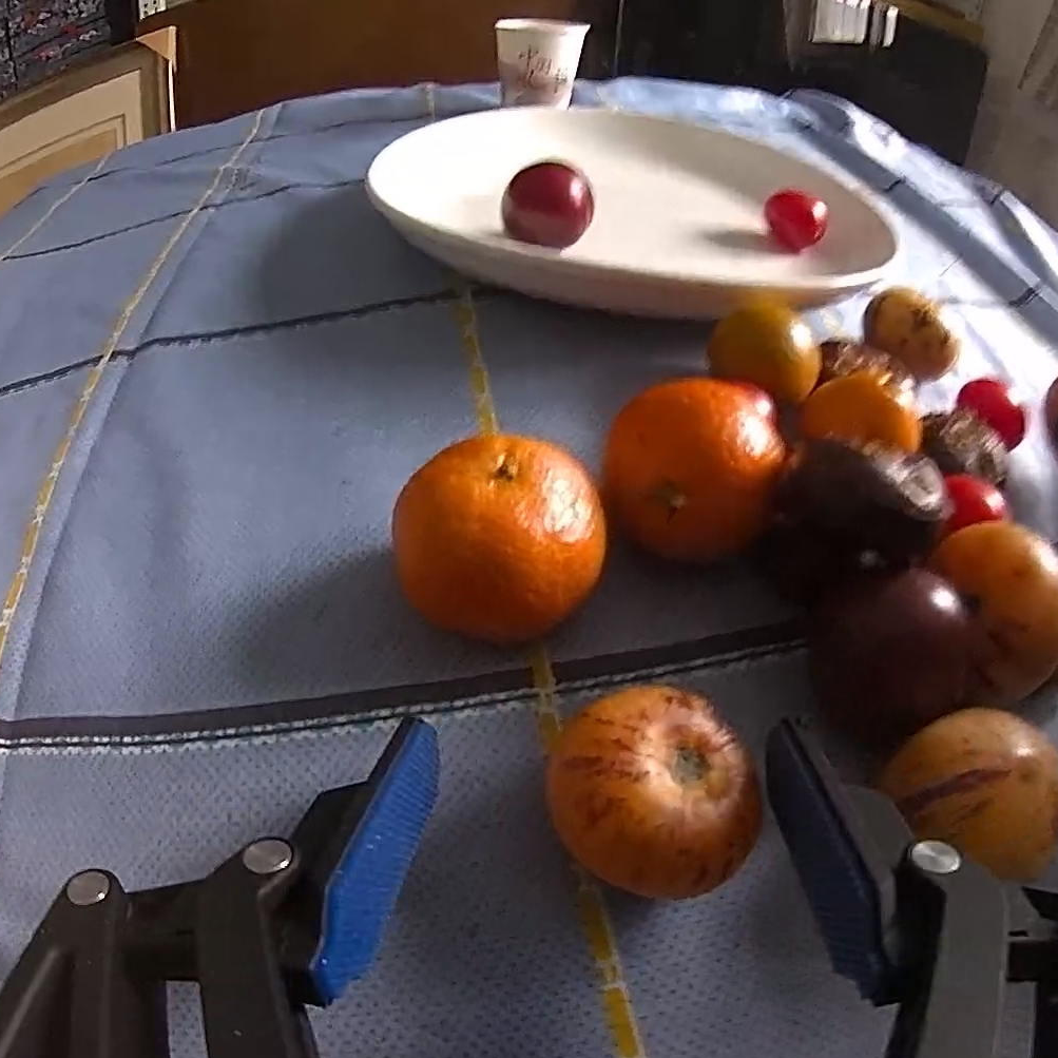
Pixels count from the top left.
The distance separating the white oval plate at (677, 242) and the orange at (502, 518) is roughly 220 mm.
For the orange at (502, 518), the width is 45 mm.
